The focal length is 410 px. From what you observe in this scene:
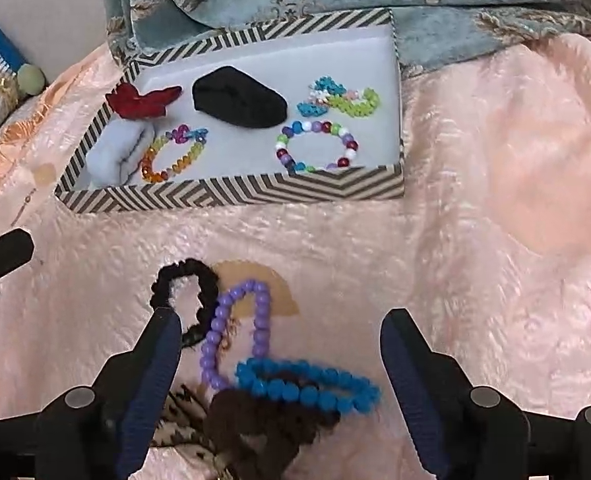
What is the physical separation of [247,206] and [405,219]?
0.407ft

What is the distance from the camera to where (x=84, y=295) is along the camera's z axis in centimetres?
30.9

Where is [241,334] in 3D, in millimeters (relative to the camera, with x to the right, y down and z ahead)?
(-34, 61, 255)

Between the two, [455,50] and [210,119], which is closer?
[455,50]

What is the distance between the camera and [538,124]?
0.279 meters

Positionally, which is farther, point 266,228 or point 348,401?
point 266,228

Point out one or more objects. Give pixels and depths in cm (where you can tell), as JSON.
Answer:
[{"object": "pink blanket", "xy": [568, 241], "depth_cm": 22.1}, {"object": "purple bead bracelet", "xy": [239, 330]}, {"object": "blue bead bracelet", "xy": [308, 384]}, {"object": "striped tray", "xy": [232, 193], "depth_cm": 30.7}, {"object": "black scrunchie", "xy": [187, 292], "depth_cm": 28.6}]

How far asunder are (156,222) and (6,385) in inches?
8.10

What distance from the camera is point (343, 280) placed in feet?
0.847

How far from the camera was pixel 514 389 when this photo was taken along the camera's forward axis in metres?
0.185

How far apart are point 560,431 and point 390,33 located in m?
0.417

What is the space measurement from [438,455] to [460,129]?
0.262 metres

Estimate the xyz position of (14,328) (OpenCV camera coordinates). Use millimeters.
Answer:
(-260, 87, 307)

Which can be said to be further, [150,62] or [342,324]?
[150,62]

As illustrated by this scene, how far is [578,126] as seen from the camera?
0.268m

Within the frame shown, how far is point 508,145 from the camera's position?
277mm

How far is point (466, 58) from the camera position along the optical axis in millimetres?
337

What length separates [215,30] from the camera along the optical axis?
1.575 ft
